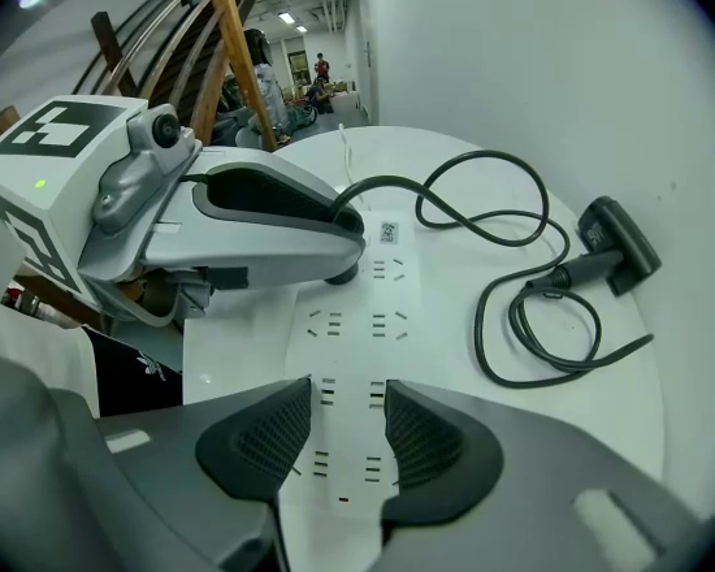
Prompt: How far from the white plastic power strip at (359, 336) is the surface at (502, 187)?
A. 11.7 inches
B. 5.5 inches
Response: A

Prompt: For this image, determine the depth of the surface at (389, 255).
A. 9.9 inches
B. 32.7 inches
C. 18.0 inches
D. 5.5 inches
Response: D

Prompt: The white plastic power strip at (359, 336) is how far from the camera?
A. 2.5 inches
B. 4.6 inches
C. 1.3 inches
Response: B

